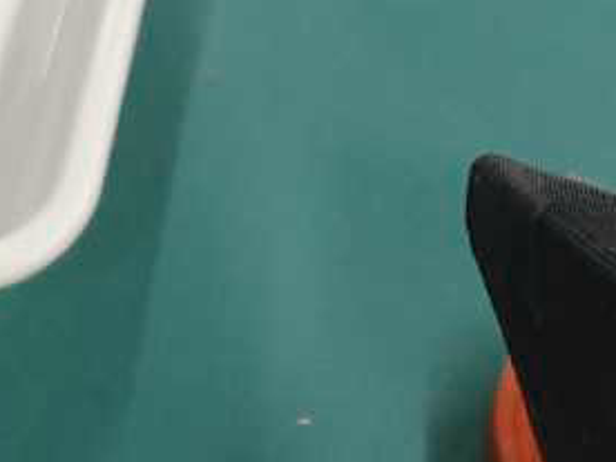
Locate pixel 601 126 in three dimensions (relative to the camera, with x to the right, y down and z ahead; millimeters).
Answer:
(80, -29, 393)

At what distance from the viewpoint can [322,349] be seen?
35.5 cm

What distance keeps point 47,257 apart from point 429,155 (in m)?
0.115

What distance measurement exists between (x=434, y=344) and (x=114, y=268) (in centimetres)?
8.2

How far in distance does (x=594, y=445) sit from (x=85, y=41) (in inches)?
9.68

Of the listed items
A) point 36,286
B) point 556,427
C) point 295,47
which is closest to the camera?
point 556,427

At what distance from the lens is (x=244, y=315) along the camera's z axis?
1.174 feet

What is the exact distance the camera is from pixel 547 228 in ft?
0.456

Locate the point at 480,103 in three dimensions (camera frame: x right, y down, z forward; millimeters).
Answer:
(48, -35, 394)

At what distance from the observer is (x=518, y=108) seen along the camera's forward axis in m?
0.394

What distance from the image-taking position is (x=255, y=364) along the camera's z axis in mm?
352

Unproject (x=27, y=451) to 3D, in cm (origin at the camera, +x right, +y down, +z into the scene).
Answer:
(-6.6, 5.2, 33.6)

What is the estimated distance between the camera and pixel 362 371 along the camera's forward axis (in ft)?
1.161

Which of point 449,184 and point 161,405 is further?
point 449,184

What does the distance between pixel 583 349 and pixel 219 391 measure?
0.715ft

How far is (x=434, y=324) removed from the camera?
36.1 centimetres

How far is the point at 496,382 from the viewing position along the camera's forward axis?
35.6 cm

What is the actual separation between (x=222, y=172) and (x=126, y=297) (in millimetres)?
44

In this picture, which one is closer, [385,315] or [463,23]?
[385,315]

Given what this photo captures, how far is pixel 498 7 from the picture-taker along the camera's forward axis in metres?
0.410

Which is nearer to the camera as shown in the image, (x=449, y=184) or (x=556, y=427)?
(x=556, y=427)

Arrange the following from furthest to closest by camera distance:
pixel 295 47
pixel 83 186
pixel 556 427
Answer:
pixel 295 47, pixel 83 186, pixel 556 427

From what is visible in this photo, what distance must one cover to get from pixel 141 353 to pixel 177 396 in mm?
14
